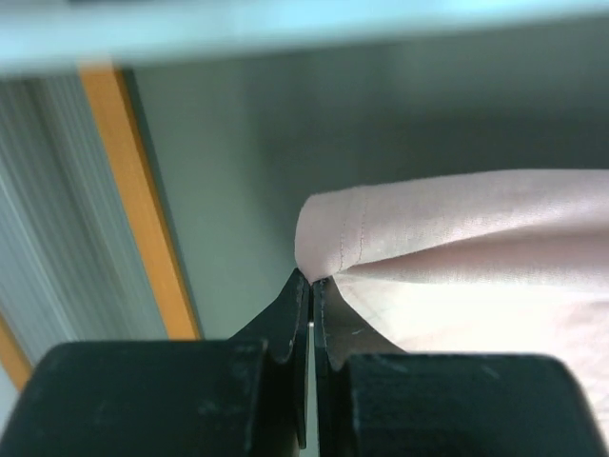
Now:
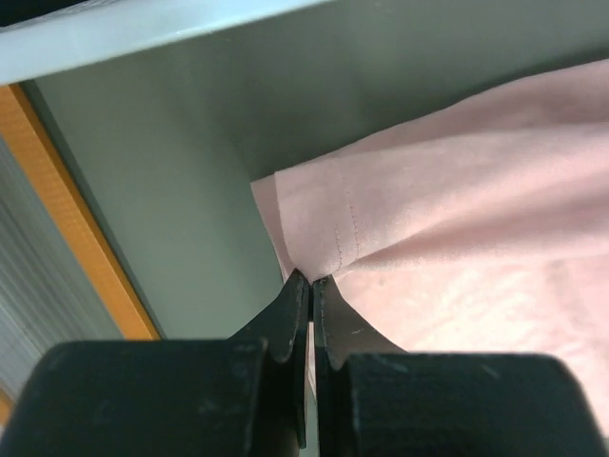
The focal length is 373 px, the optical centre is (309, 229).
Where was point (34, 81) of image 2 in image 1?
[133, 63]
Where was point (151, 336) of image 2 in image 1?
[192, 331]
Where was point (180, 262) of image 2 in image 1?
[235, 262]
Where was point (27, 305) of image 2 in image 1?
[73, 280]
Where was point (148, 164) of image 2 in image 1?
[227, 160]
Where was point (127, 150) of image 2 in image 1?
[209, 144]
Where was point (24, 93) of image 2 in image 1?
[121, 74]
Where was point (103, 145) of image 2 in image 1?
[185, 135]
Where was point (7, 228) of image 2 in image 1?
[72, 202]
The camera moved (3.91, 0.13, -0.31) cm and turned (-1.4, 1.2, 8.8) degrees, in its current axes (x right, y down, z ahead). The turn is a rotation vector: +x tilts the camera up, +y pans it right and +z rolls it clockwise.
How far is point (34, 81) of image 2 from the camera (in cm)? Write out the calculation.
Same point in image 1: (133, 63)
Lens distortion: small
With the camera's turn undone = (133, 63) rotated by (1.4, -1.2, -8.8) degrees = (97, 80)
Parallax in x = 97 - 34 = 63 px
Pixels from centre = 97 - 309 = -212 px
Depth = (focal length * move right - pixels from centre * move ahead) / parallax = (373 * 3.91 - (-212) * (-0.31)) / 63 = (1458.43 - 65.72) / 63 = 1392.71 / 63 = 22.1 cm
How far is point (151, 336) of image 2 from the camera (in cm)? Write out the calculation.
Same point in image 1: (192, 331)
Lens distortion: small
With the camera's turn undone = (192, 331) rotated by (1.4, -1.2, -8.8) degrees = (201, 339)
Parallax in x = 201 - 151 = 50 px
Pixels from centre = 201 - 309 = -108 px
Depth = (focal length * move right - pixels from centre * move ahead) / parallax = (373 * 3.91 - (-108) * (-0.31)) / 50 = (1458.43 - 33.48) / 50 = 1424.95 / 50 = 28.5 cm
